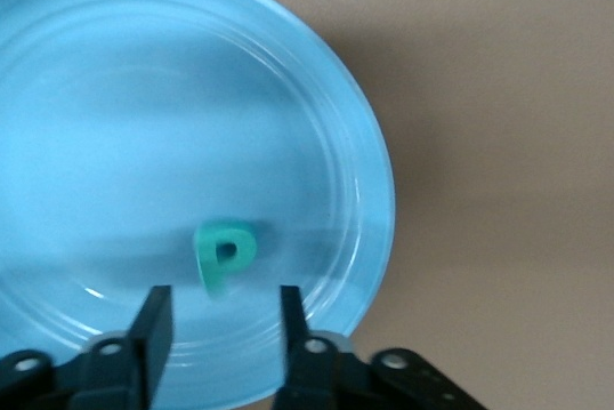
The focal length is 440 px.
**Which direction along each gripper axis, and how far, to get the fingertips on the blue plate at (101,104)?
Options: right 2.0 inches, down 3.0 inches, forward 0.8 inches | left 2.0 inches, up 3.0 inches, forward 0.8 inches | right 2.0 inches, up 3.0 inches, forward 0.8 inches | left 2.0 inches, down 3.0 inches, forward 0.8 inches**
left 2.0 inches, up 3.0 inches, forward 0.8 inches

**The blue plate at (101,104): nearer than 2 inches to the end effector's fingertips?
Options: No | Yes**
No

